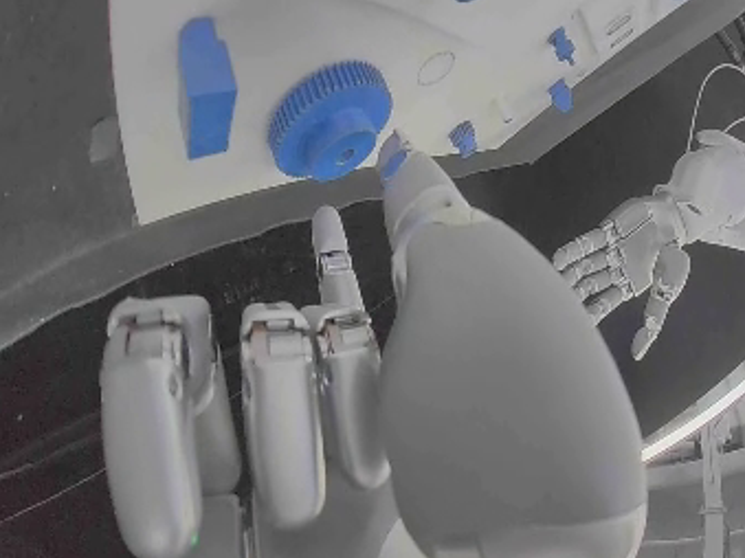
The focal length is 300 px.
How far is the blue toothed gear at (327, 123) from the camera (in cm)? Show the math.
True span ≈ 5.7 cm
Opposite edges: (282, 170), (378, 73)
Span in the image = √((378 − 282)² + (170 − 73)²) = 136 px
Distance from the camera = focal length × true span / span in the image = 300 × 5.7 / 136 = 12.6 cm
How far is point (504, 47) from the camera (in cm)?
15.2
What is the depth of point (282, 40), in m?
0.09
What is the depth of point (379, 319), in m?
0.76
